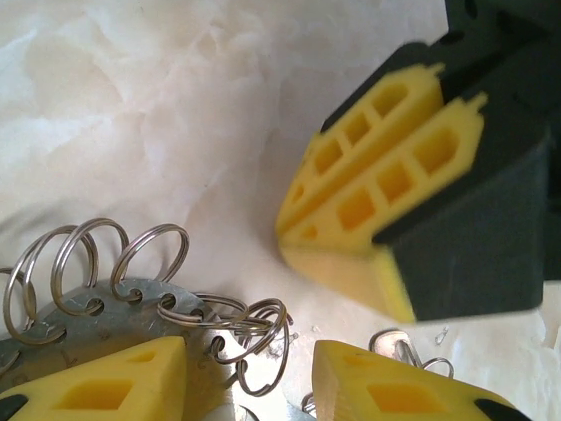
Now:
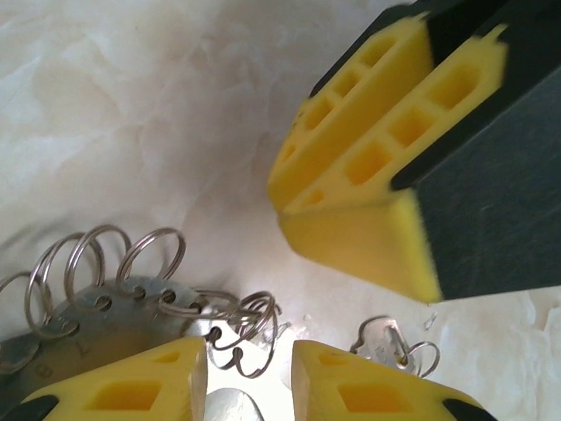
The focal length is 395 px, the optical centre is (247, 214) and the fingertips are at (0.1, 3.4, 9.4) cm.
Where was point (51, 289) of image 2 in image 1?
[35, 289]
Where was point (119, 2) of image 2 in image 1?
out of view
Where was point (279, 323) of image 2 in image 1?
[290, 334]
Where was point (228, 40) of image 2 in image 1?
[238, 29]
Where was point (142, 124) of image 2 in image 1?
[144, 112]
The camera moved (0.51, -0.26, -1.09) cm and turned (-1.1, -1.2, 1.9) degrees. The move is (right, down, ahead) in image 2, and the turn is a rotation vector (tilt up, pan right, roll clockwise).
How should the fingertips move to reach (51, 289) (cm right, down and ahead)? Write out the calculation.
Match in image 1: (35, 289)
Lens distortion: small
Corrected for the turn = (35, 289) rotated by (1.1, 1.2, -1.9) degrees = (49, 287)
Parallax in x = 49 - 51 = -2 px, too small to triangulate
Depth by eye: about 10.3 cm
Right of the camera = (x - centre x) * depth / focal length = (51 - 247) * 10.3 / 395 = -5.1 cm
Down from the camera = (y - centre y) * depth / focal length = (289 - 214) * 10.3 / 395 = 2.0 cm
From the fingertips = (right, down, depth) - fingertips = (-5.1, 2.0, 10.3) - (0.1, 3.4, 9.4) = (-5.2, -1.4, 0.9) cm
Between the fingers? no
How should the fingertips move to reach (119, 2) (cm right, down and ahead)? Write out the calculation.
Match in image 1: out of view, so can't triangulate
Depth by eye: about 13.5 cm
Right of the camera = (x - centre x) * depth / focal length = (119 - 247) * 13.5 / 395 = -4.4 cm
Down from the camera = (y - centre y) * depth / focal length = (2 - 214) * 13.5 / 395 = -7.2 cm
From the fingertips = (right, down, depth) - fingertips = (-4.4, -7.2, 13.5) - (0.1, 3.4, 9.4) = (-4.5, -10.6, 4.1) cm
Between the fingers? no
